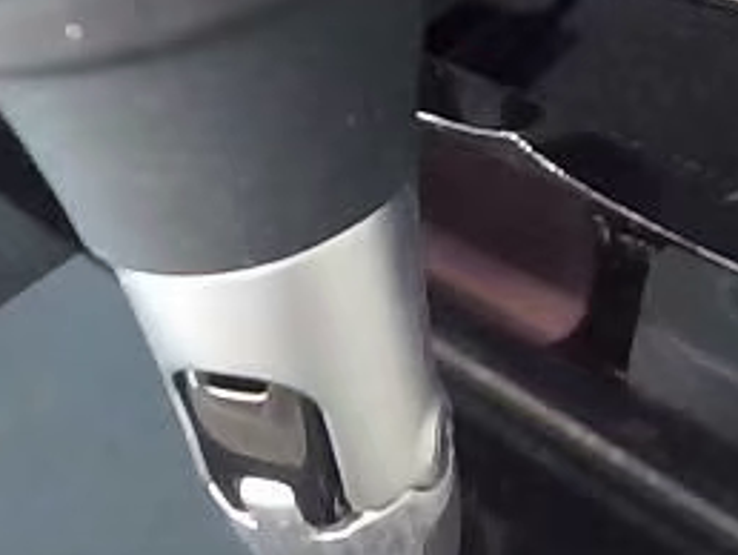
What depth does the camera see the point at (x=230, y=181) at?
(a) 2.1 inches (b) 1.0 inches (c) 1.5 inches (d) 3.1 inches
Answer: a
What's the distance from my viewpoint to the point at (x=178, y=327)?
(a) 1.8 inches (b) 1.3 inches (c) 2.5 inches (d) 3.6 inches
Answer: c
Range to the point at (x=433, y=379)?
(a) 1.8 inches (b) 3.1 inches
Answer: b
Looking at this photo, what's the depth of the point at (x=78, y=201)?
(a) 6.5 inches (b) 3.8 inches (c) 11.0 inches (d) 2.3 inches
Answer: d
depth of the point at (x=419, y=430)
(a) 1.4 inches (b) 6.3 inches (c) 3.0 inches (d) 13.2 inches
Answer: c
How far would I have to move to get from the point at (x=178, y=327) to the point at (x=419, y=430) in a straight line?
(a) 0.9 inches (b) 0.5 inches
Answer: a
